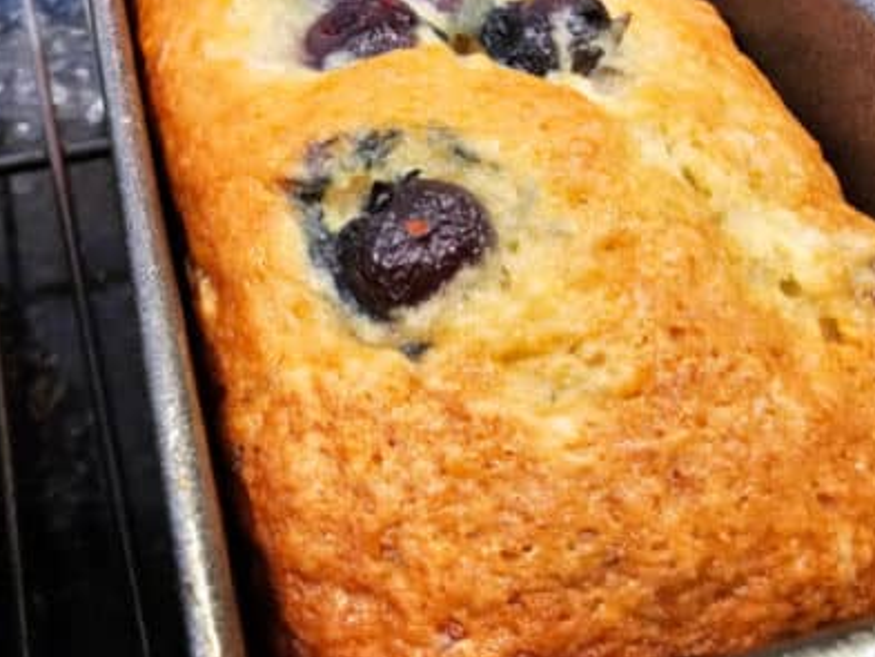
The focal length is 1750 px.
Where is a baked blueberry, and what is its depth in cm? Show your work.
Pixel: (410, 243)
Edges: (341, 286), (477, 201)
Size in the image = √((477 - 341)² + (286 - 201)²) = 160 px
True size ≈ 1.5 cm
Depth = focal length · true size / size in the image = 1750 · 1.5 / 160 = 16.4 cm
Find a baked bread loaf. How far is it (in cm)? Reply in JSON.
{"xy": [526, 288], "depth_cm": 16.9}
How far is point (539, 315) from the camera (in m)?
0.168
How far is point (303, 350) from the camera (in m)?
0.168
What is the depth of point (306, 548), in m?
0.161
